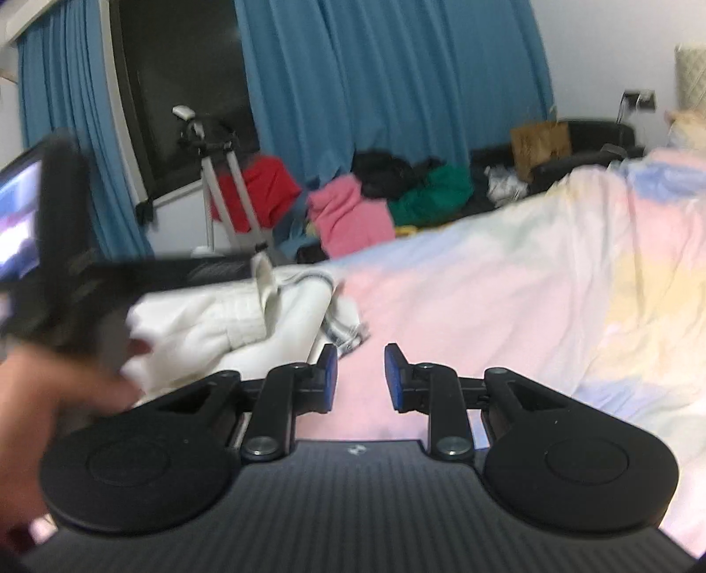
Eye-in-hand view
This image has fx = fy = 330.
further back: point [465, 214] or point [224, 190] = point [224, 190]
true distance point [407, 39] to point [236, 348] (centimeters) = 162
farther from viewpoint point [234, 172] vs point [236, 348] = point [234, 172]
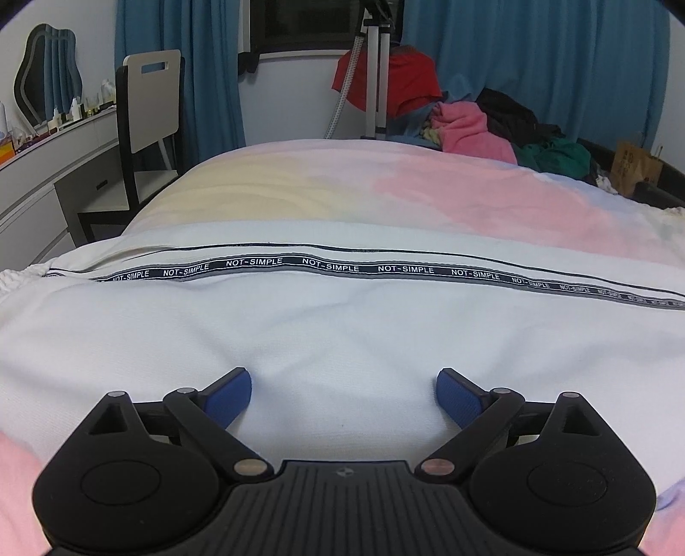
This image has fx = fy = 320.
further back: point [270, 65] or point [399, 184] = point [270, 65]
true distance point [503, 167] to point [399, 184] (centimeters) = 24
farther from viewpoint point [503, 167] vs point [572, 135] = point [572, 135]
